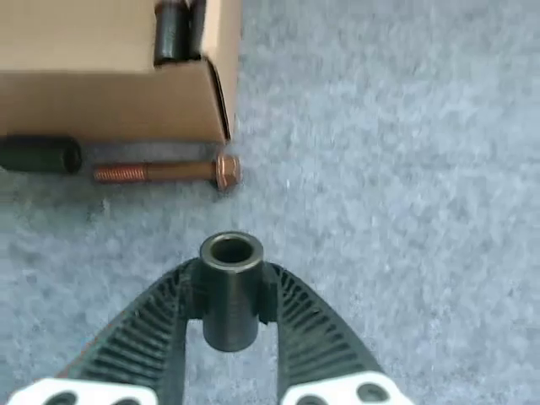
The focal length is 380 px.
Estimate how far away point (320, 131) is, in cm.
20.9
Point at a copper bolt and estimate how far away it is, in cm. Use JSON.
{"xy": [224, 170], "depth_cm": 19.0}
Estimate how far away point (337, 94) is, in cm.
21.6
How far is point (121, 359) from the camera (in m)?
0.08
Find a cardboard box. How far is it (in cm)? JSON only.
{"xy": [79, 78], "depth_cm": 15.0}
